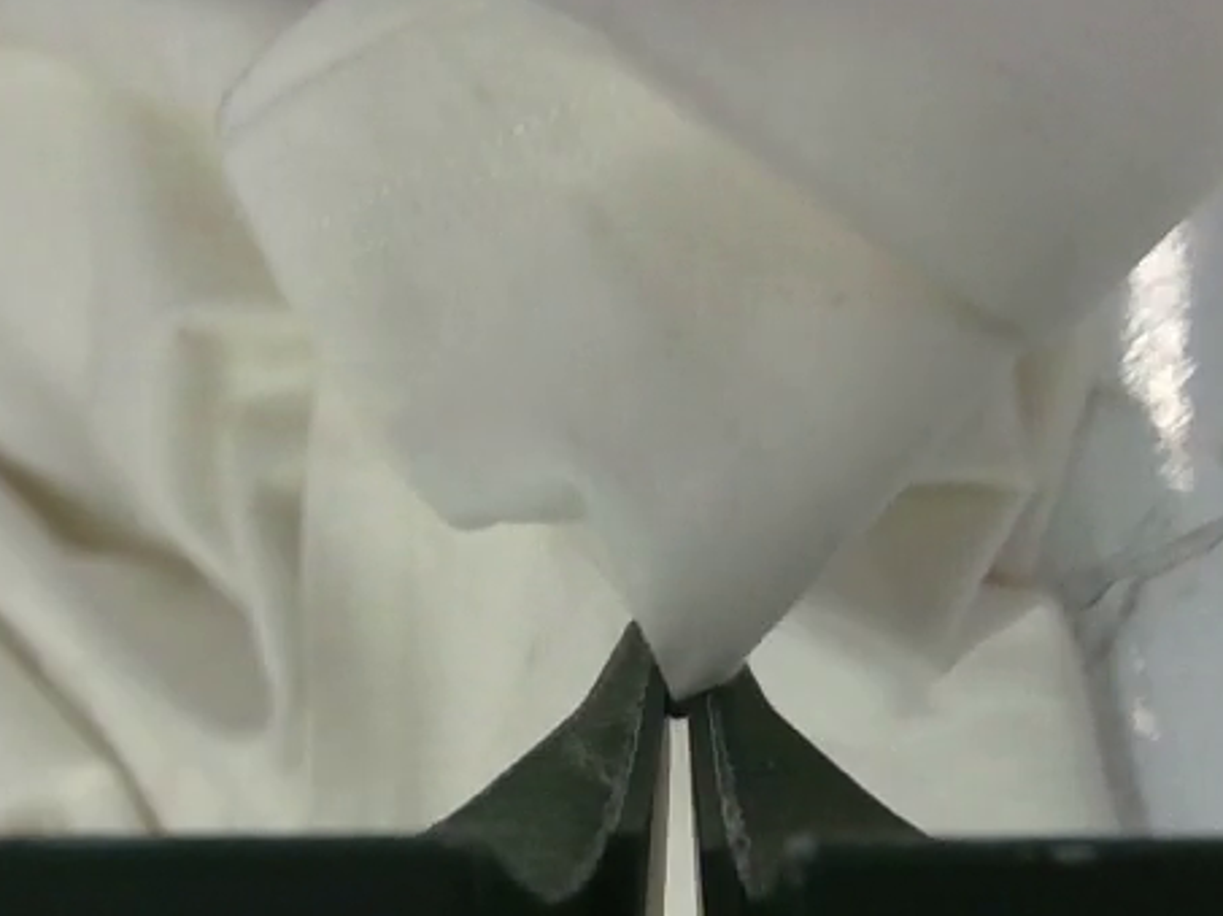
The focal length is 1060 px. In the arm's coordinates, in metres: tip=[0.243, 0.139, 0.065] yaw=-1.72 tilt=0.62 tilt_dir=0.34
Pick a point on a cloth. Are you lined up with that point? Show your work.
Cloth: at (662, 236)
Where the gripper would land if lowered vertically: (762, 527)
Offset right in the picture ≈ -0.014 m
Offset up in the picture ≈ 0.053 m
Picture right, in the arm's axes = (cos(yaw), sin(yaw)) = (cos(-1.72), sin(-1.72)) = (-0.149, -0.989)
Picture up, in the arm's axes = (-sin(yaw), cos(yaw)) = (0.989, -0.149)
Move = offset right × picture right + offset up × picture up = -0.014 × (-0.149, -0.989) + 0.053 × (0.989, -0.149) = (0.055, 0.006) m
Target = tip + move = (0.243, 0.139) + (0.055, 0.006) = (0.298, 0.145) m
Length of the move = √(0.055² + 0.006²) = 0.055 m
Lined up (within 0.02 m)? 0.055 ≥ 0.02, so no
